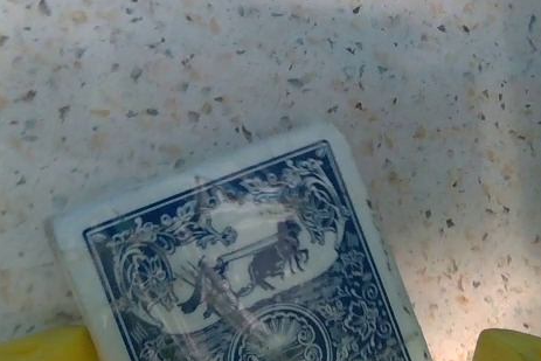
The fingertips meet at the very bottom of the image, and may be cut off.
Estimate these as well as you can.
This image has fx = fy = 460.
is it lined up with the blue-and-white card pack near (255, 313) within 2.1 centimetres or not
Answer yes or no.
yes
